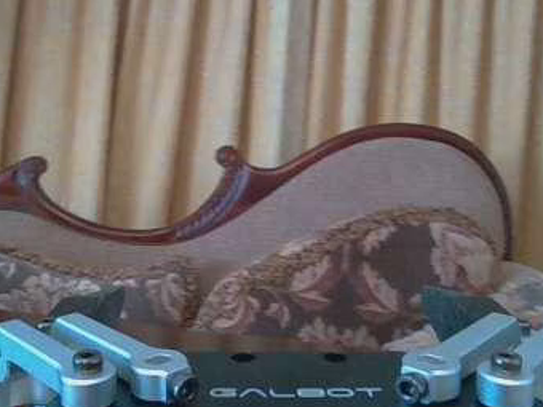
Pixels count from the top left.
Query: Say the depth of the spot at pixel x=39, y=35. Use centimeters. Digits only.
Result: 225.2
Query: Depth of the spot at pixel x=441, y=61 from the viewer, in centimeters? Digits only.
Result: 229.1
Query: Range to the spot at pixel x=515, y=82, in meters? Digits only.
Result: 2.274
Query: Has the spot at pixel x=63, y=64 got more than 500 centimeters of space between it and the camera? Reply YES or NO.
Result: NO
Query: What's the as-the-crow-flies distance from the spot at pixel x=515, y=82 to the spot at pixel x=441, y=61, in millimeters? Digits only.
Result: 271
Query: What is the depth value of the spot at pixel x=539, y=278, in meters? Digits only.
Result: 1.489
